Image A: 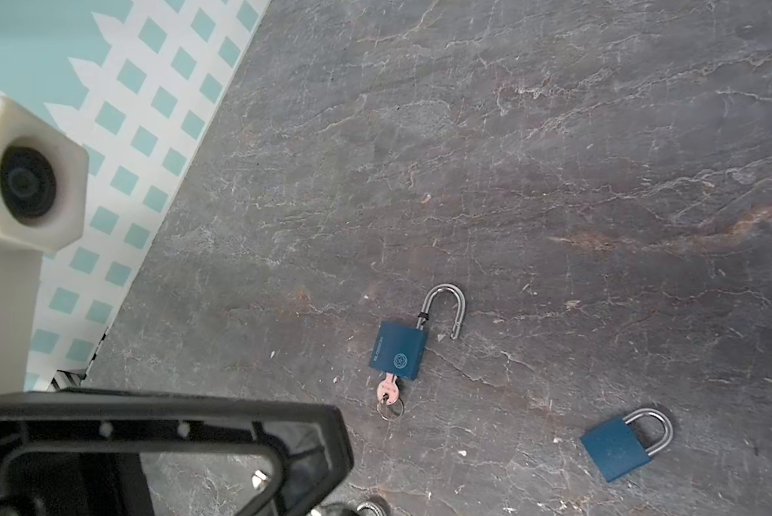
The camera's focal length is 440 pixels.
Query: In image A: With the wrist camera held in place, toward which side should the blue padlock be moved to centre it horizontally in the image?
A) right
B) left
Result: B
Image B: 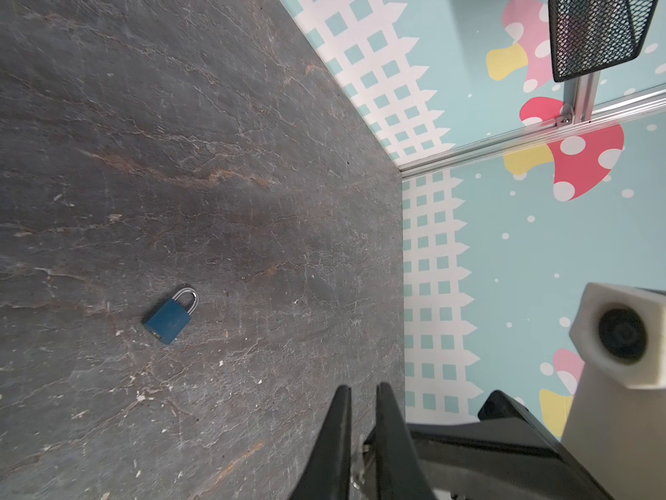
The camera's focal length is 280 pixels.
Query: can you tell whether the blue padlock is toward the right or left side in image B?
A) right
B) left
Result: B
